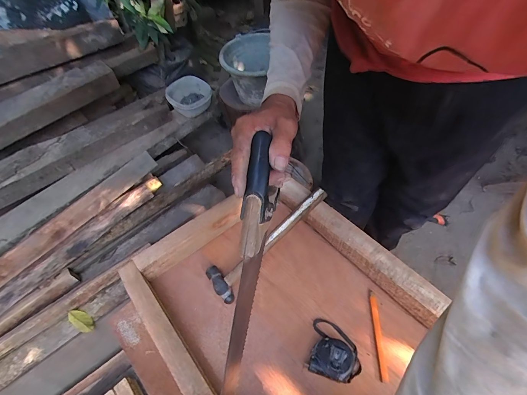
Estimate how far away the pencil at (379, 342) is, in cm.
49.7
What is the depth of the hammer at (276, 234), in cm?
56.5
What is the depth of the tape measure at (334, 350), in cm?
47.0
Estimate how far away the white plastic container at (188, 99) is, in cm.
119.1
